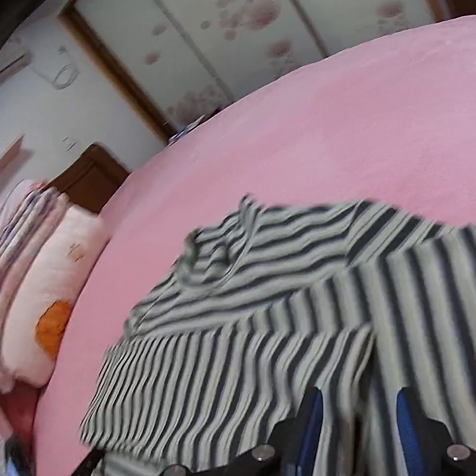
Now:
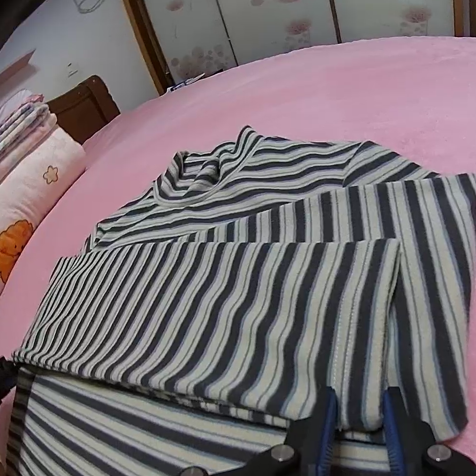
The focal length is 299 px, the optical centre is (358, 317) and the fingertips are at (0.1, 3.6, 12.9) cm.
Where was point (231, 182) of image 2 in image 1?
[242, 266]
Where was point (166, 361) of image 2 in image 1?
[211, 448]
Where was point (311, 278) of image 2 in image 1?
[319, 371]
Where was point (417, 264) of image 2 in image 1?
[425, 352]
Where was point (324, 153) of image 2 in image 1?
[323, 222]
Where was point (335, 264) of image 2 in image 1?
[338, 355]
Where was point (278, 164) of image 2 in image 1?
[281, 241]
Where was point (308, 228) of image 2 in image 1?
[320, 319]
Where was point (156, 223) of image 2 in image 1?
[185, 314]
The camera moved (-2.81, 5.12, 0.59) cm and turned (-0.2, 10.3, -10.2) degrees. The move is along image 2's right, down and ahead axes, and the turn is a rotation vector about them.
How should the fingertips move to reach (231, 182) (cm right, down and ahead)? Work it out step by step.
Same point in image 1: (242, 266)
Lens distortion: too large to triangulate
Depth ≈ 23.4 cm
Right of the camera ≈ -11.6 cm
Down from the camera ≈ -12.3 cm
Offset = (right, down, depth) - fingertips = (-11.6, -12.3, 23.4) - (0.1, 3.6, 12.9) = (-11.7, -15.9, 10.5) cm
If I closed now, would that point be between the fingertips? no
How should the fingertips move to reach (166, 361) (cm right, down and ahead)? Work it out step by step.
Same point in image 1: (211, 448)
Lens distortion: too large to triangulate
Depth ≈ 15.1 cm
Right of the camera ≈ -11.5 cm
Down from the camera ≈ 2.7 cm
Offset = (right, down, depth) - fingertips = (-11.5, 2.7, 15.1) - (0.1, 3.6, 12.9) = (-11.6, -0.9, 2.2) cm
If I closed now, would that point be between the fingertips? no
